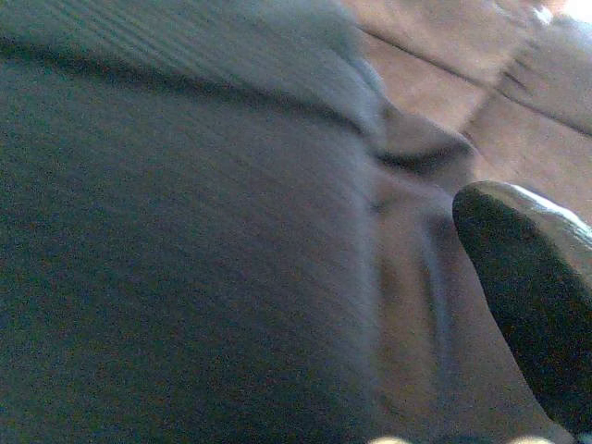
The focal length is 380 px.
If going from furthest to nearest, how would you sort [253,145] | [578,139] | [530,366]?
[578,139]
[530,366]
[253,145]

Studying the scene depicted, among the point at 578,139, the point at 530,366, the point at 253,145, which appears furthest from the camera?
the point at 578,139

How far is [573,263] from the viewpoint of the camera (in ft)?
0.205

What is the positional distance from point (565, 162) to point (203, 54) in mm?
851

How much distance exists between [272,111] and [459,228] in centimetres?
6.7

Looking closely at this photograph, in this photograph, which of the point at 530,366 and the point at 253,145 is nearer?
the point at 253,145

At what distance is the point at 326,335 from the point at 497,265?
0.184 feet

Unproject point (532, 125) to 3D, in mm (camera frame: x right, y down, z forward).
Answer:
(473, -185, 749)

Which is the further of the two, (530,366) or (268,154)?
(530,366)

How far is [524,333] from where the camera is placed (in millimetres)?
72

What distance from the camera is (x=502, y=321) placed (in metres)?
0.078

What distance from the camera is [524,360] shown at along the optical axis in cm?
7.3

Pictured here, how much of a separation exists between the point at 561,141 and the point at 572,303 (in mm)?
823

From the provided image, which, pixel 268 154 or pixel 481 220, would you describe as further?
pixel 481 220

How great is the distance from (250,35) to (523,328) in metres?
0.071

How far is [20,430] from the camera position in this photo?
0.051 m

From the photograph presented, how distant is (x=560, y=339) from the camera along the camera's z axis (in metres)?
0.065

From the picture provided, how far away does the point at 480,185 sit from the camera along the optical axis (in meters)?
0.087

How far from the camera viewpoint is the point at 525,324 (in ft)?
0.236

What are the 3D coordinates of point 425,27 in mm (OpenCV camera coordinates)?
(281, -414, 814)

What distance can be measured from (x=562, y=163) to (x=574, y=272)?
806mm

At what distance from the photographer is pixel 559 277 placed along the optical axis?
0.065 metres

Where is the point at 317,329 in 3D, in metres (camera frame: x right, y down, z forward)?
(0.003, 0.013, 0.044)
